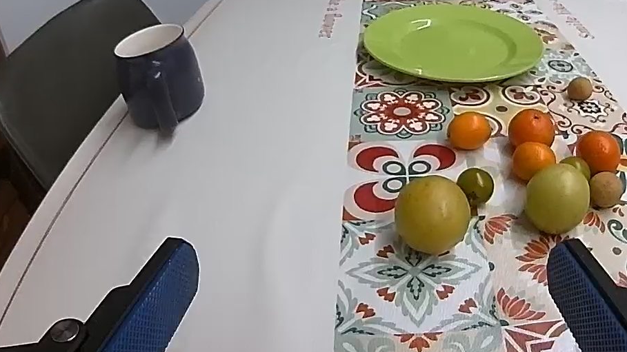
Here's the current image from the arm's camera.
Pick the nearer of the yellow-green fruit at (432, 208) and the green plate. yellow-green fruit
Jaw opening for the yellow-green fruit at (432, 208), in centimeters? 4.7
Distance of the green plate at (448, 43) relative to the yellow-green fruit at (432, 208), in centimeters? 31.8
